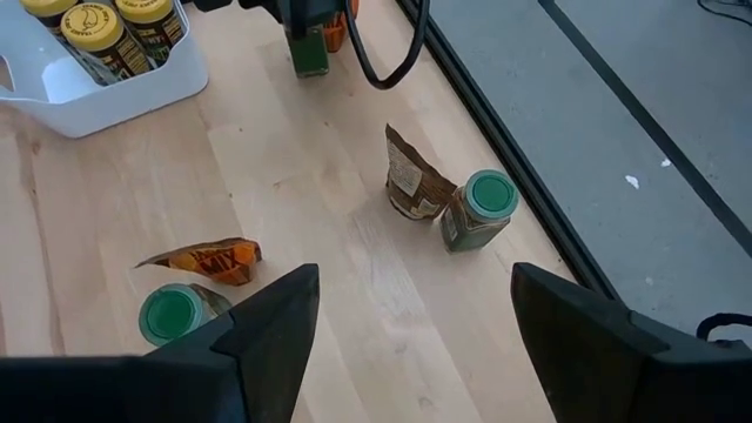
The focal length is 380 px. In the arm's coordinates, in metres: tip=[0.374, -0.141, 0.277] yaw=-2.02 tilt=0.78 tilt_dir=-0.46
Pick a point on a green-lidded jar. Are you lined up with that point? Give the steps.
Green-lidded jar: pixel (476, 216)
Where the gripper would land if lowered vertically: (386, 350)
Offset right in the picture ≈ 0.073 m
Offset up in the picture ≈ 0.098 m
Picture right, in the arm's axes = (cos(yaw), sin(yaw)) = (cos(-2.02), sin(-2.02)) = (-0.434, -0.901)
Picture up, in the arm's axes = (-sin(yaw), cos(yaw)) = (0.901, -0.434)
Move = offset right × picture right + offset up × picture up = 0.073 × (-0.434, -0.901) + 0.098 × (0.901, -0.434) = (0.057, -0.108) m
New position = tip + move = (0.374, -0.141) + (0.057, -0.108) = (0.431, -0.249) m
Distance to move = √(0.057² + (-0.108)²) = 0.122 m
Lined up (within 0.02 m)? 0.122 ≥ 0.02, so no
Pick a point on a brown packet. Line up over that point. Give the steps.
Brown packet: pixel (223, 260)
Where the gripper would land if lowered vertically: (386, 350)
Offset right in the picture ≈ -0.148 m
Offset up in the picture ≈ 0.072 m
Picture right, in the arm's axes = (cos(yaw), sin(yaw)) = (cos(-2.02), sin(-2.02)) = (-0.434, -0.901)
Picture up, in the arm's axes = (-sin(yaw), cos(yaw)) = (0.901, -0.434)
Move = offset right × picture right + offset up × picture up = -0.148 × (-0.434, -0.901) + 0.072 × (0.901, -0.434) = (0.129, 0.102) m
New position = tip + move = (0.374, -0.141) + (0.129, 0.102) = (0.503, -0.039) m
Distance to move = √(0.129² + 0.102²) = 0.164 m
Lined up to begin with (within 0.02 m)? 0.164 ≥ 0.02, so no
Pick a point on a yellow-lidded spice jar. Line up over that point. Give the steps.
Yellow-lidded spice jar: pixel (162, 22)
Where the gripper would land if lowered vertically: (386, 350)
Offset right in the picture ≈ -0.228 m
Offset up in the picture ≈ 0.303 m
Picture right, in the arm's axes = (cos(yaw), sin(yaw)) = (cos(-2.02), sin(-2.02)) = (-0.434, -0.901)
Picture up, in the arm's axes = (-sin(yaw), cos(yaw)) = (0.901, -0.434)
Move = offset right × picture right + offset up × picture up = -0.228 × (-0.434, -0.901) + 0.303 × (0.901, -0.434) = (0.372, 0.074) m
New position = tip + move = (0.374, -0.141) + (0.372, 0.074) = (0.746, -0.067) m
Distance to move = √(0.372² + 0.074²) = 0.379 m
Lined up to begin with (within 0.02 m)? 0.379 ≥ 0.02, so no
